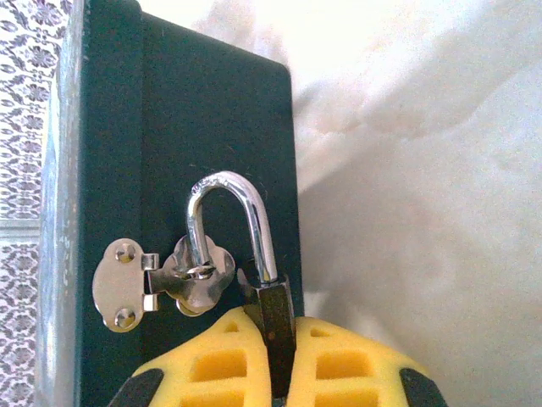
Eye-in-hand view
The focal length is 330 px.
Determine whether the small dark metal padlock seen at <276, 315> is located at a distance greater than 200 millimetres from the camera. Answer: No
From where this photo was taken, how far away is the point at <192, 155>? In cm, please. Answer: Around 10.4 centimetres
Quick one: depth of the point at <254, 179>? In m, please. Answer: Around 0.117 metres
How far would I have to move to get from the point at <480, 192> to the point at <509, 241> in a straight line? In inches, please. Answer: Around 0.5 inches
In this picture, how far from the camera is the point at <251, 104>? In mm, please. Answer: Around 120 millimetres
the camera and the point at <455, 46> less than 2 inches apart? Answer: No
